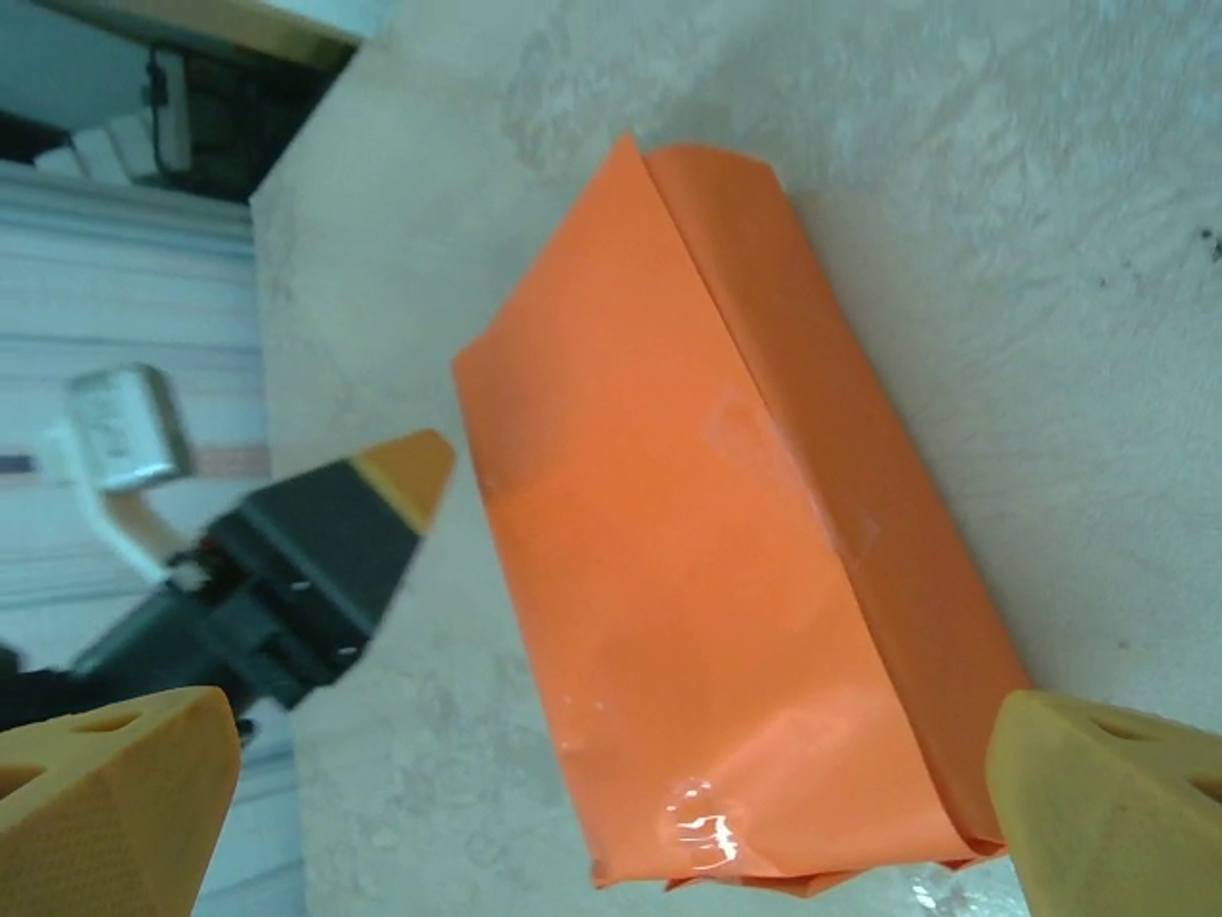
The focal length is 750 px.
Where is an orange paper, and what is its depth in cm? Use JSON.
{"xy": [774, 660], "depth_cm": 20.3}
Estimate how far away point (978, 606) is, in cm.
21.5
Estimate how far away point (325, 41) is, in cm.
63.9
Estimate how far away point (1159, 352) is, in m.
0.20
